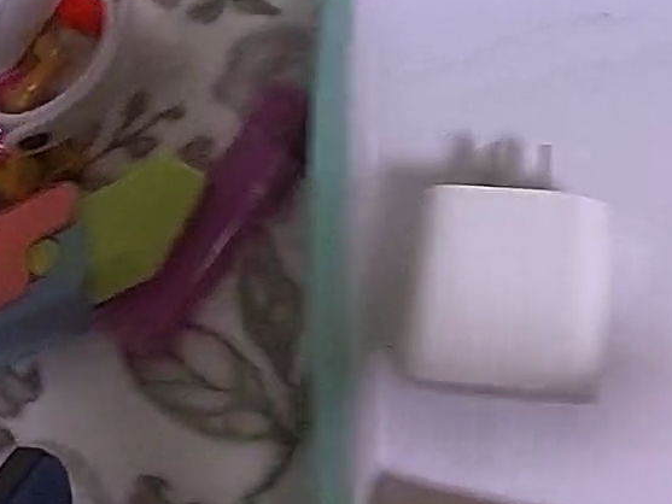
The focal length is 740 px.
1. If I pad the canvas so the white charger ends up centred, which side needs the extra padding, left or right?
right
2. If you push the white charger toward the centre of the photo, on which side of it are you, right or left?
right
